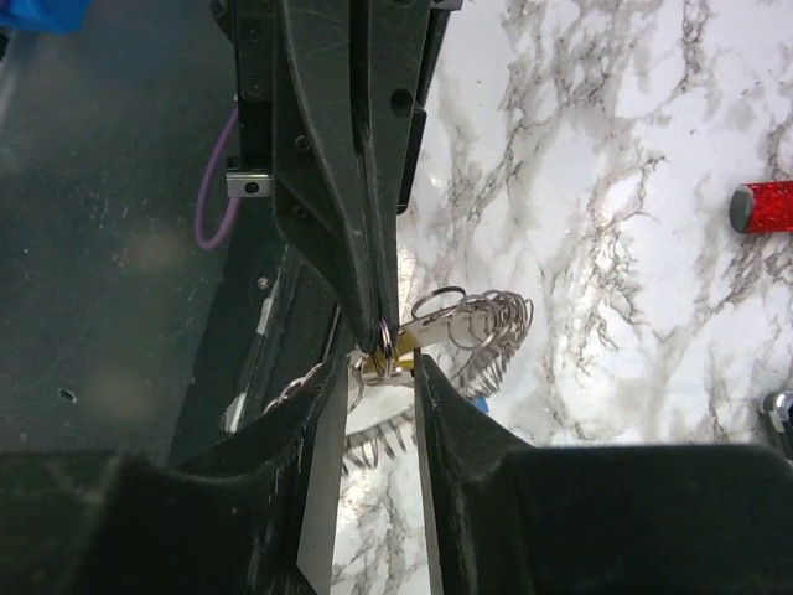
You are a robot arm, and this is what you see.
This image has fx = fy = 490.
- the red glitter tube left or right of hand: Right
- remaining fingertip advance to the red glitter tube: 20.2 cm
